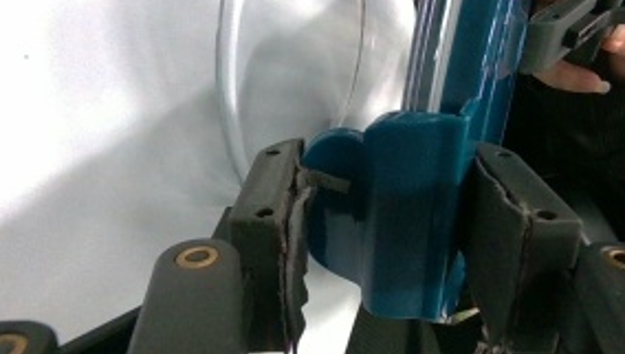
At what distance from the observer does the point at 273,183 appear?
9.0 centimetres

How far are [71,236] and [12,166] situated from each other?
0.021 m

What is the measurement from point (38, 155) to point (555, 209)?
0.115 metres

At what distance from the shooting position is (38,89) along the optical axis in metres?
0.125

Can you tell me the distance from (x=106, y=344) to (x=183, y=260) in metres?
0.015

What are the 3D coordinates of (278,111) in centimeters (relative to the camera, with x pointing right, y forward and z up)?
(-1.3, 19.0, 2.6)

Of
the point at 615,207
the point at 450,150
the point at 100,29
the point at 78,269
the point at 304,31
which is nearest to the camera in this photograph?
the point at 450,150

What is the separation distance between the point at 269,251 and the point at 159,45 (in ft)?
0.362

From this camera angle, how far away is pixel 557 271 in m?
0.071

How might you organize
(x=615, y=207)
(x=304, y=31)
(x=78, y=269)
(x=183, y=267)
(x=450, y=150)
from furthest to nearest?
1. (x=615, y=207)
2. (x=304, y=31)
3. (x=78, y=269)
4. (x=450, y=150)
5. (x=183, y=267)

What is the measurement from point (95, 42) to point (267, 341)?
107 millimetres

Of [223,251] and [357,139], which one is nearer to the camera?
[223,251]

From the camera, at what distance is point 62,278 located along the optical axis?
11.3 cm

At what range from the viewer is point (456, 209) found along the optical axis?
95 mm

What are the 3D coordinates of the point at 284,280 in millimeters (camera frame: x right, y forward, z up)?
(-4, 79, -17)

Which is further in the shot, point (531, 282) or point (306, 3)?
point (306, 3)

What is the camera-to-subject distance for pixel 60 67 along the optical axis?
5.19 inches

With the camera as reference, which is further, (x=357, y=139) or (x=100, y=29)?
(x=100, y=29)

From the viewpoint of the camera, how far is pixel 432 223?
0.311 feet

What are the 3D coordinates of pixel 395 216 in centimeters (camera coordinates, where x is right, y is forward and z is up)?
(1.7, 9.6, -0.8)

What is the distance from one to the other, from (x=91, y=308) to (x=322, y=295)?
80mm

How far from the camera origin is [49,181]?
0.119 metres

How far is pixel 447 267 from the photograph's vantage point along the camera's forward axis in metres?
0.098
